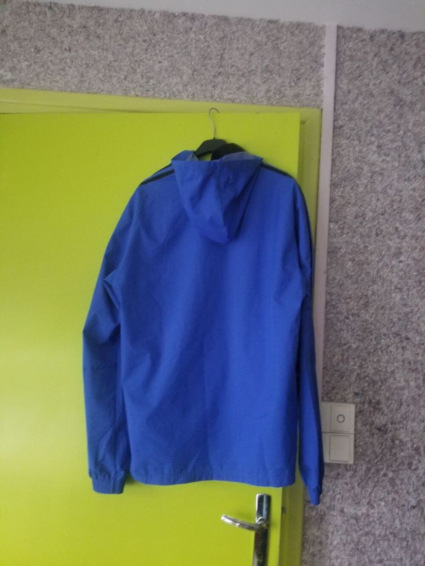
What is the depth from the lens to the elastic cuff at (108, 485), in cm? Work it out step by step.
Edge pixels: (91, 483), (125, 483)
True size across the line of sight: about 8.0 cm
Apparent size = 125 - 91 = 34 px
Focal length: about 430 px
Depth = focal length * true size / apparent size = 430 * 8.0 / 34 = 101.2 cm
